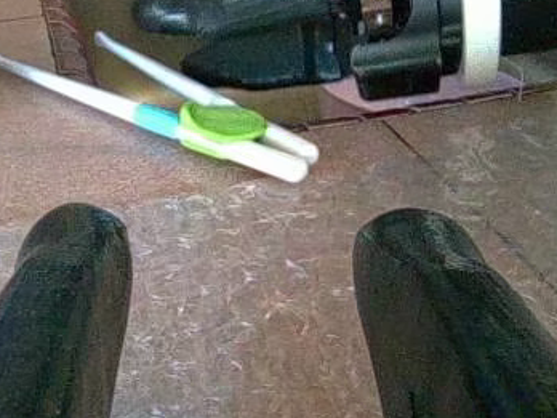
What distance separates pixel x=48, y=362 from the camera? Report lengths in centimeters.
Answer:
6.3 centimeters
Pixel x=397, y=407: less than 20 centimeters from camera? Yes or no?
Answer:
Yes
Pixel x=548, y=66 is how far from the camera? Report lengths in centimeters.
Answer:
21.9 centimeters
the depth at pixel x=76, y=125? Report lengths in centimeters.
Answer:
20.6 centimeters
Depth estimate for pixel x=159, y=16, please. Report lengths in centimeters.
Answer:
21.0 centimeters
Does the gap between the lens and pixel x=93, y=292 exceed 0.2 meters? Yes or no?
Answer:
No
